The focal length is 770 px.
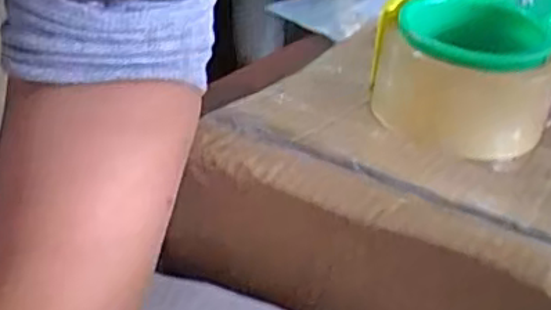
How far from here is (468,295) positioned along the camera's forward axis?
312mm

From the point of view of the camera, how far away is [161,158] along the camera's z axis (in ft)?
1.014

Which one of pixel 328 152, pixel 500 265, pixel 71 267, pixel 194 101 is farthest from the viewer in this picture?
pixel 328 152

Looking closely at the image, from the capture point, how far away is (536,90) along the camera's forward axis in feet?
1.266

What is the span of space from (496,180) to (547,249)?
0.063 m

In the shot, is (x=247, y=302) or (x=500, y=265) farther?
(x=247, y=302)

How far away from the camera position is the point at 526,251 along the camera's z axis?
0.312 meters

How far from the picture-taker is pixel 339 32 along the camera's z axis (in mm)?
709

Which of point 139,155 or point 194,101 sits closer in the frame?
point 139,155

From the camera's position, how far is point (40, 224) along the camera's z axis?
0.930 feet

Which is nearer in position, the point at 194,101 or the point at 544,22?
the point at 194,101

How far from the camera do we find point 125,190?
0.968ft

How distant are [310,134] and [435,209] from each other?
0.086m

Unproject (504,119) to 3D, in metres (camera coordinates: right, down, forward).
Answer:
(0.117, -0.018, 0.394)

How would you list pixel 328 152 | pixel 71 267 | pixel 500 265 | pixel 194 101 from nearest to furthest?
pixel 71 267
pixel 500 265
pixel 194 101
pixel 328 152

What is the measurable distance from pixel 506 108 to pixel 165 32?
184mm

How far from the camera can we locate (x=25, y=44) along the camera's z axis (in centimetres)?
31.5

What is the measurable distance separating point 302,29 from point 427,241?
0.439 meters

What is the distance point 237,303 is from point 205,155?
0.071 m

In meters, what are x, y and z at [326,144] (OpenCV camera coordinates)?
(0.025, -0.005, 0.386)

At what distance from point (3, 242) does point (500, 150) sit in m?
0.242

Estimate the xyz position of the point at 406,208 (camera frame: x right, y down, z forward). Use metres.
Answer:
(0.057, 0.023, 0.334)

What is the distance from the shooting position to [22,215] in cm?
28.8
